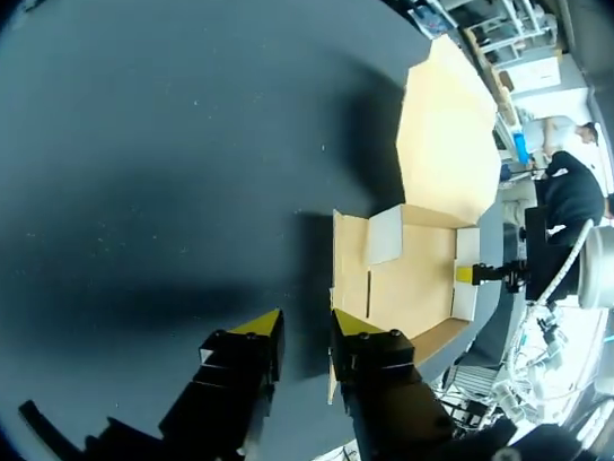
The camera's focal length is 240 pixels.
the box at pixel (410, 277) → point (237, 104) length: 23.9 cm
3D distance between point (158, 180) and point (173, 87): 6.9 cm
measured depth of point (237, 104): 15.1 cm
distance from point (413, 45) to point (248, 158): 42.3 cm
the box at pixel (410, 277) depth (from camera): 24.4 cm
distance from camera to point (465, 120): 19.4 cm
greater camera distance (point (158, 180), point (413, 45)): Point (413, 45)
